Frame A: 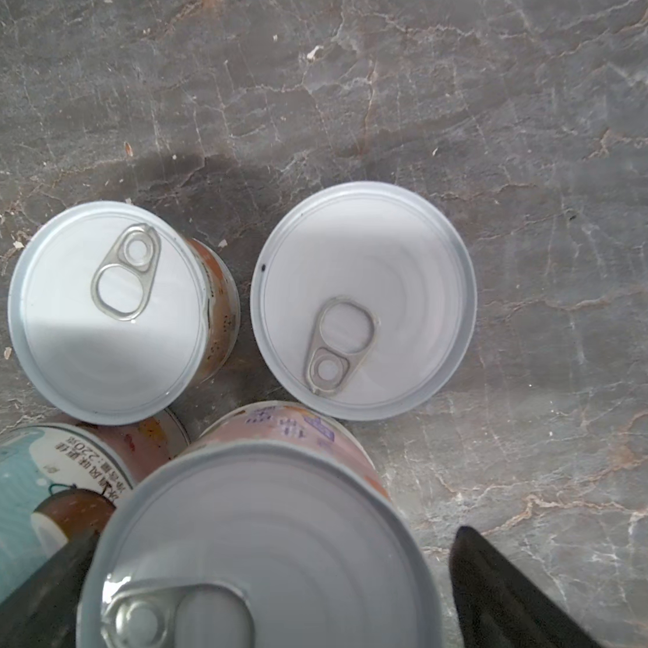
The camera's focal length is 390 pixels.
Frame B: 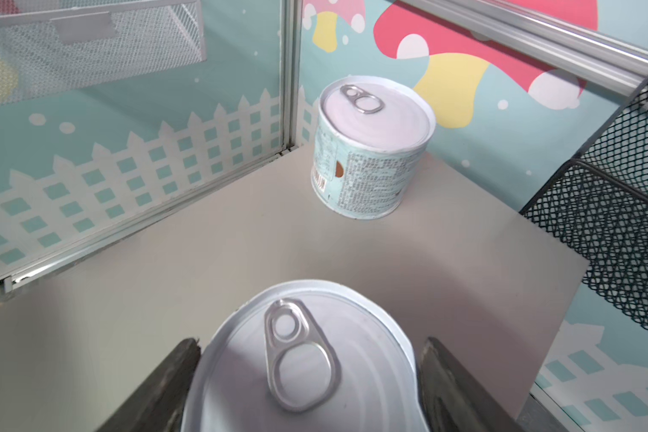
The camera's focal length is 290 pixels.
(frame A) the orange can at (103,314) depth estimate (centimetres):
14.3
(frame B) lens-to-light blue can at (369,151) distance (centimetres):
16.2
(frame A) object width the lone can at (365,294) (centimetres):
7.6
